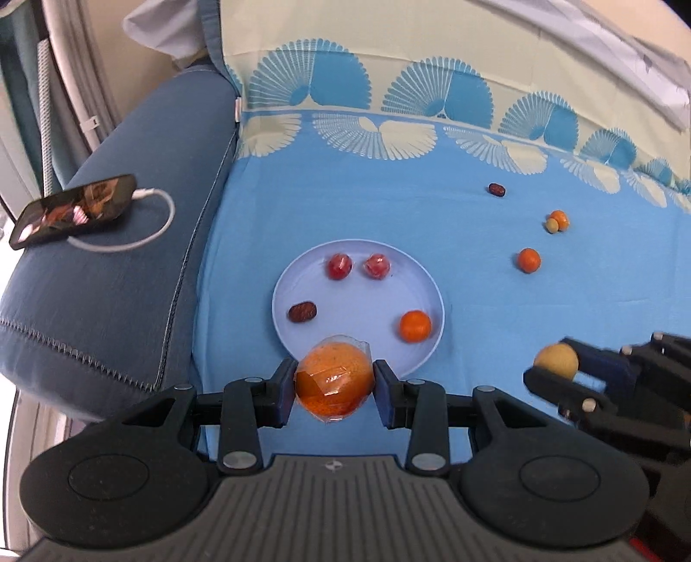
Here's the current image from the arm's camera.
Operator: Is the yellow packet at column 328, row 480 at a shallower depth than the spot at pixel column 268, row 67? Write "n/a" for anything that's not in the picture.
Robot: n/a
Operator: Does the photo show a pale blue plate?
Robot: Yes
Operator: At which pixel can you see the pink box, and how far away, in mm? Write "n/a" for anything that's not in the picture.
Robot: n/a
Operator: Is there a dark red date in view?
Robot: Yes
